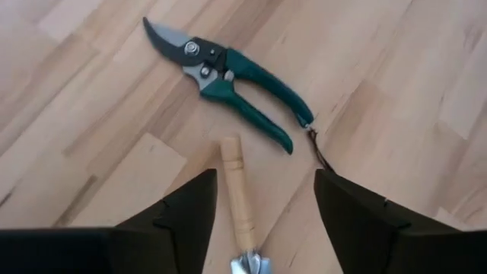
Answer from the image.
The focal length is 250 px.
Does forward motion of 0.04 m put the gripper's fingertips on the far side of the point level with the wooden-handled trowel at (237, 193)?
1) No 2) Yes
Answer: 1
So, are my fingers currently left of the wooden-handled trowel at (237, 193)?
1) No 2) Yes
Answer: 1
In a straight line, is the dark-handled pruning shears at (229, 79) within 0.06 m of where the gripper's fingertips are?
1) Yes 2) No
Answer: 2
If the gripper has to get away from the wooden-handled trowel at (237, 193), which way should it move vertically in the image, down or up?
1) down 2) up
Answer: 2
